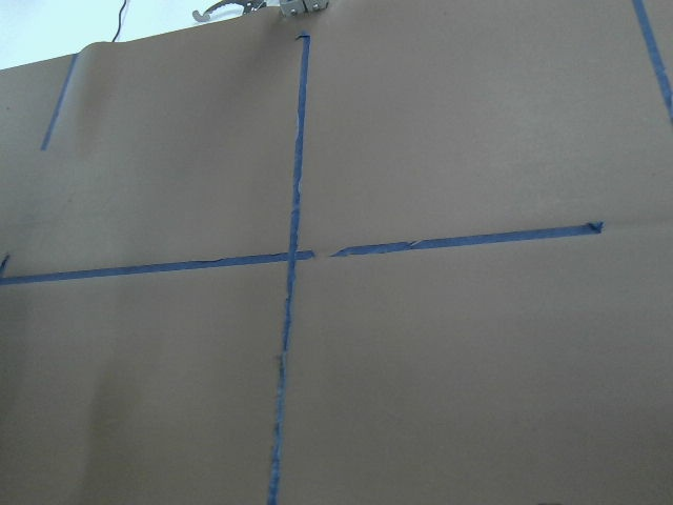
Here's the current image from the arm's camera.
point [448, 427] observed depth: 41.6cm
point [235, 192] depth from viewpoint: 58.4cm
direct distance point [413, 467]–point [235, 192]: 36.0cm
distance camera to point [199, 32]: 73.1cm
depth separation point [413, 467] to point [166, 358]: 10.2cm
